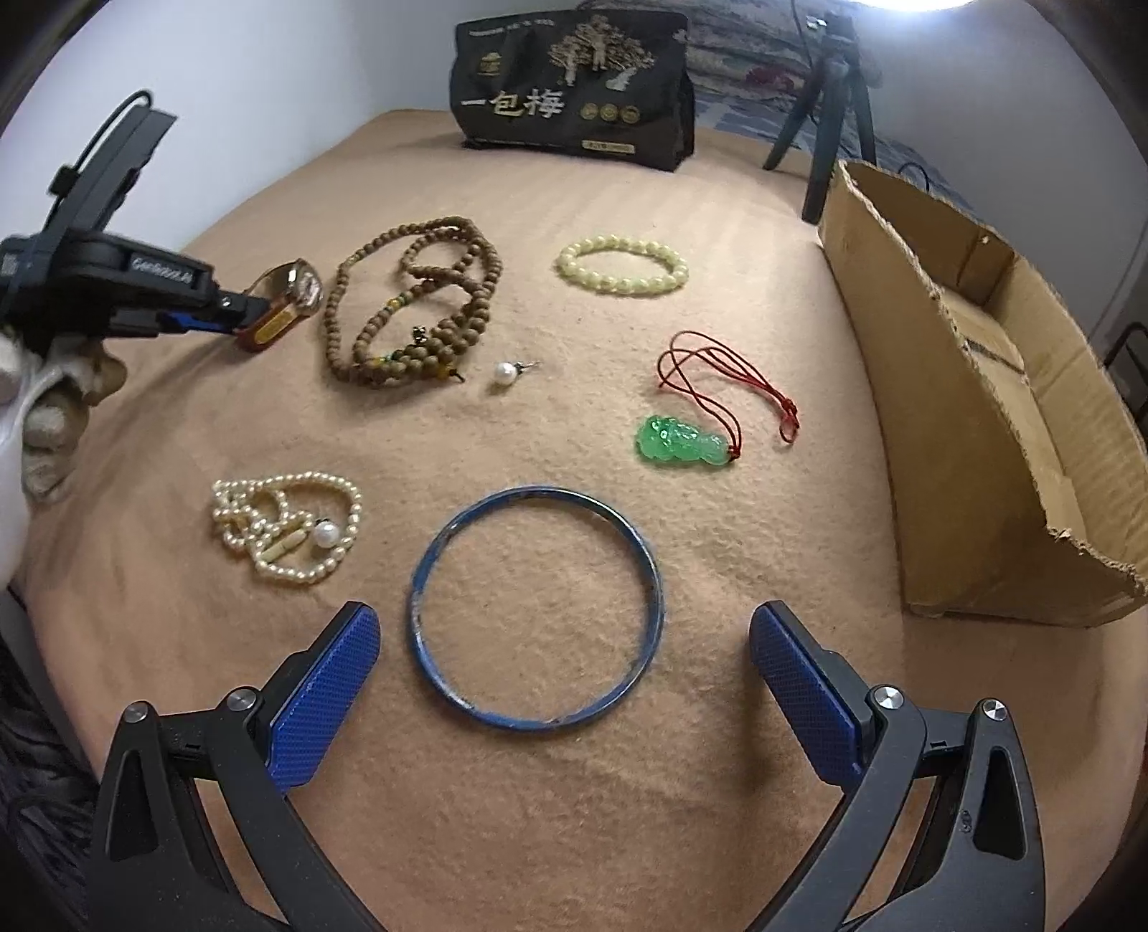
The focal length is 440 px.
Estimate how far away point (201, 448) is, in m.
0.155
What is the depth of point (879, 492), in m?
0.130
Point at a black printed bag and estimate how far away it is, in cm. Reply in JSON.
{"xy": [631, 108], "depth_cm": 26.2}
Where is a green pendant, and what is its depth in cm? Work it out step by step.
Pixel: (664, 438)
Edge pixels: (636, 436), (728, 446)
Span in pixels = √((728 − 636)² + (446 − 436)²) = 93 px
Real span ≈ 3.1 cm
Depth = focal length × real span / span in pixels = 440 × 3.1 / 93 = 14.7 cm
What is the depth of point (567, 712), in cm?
10.1
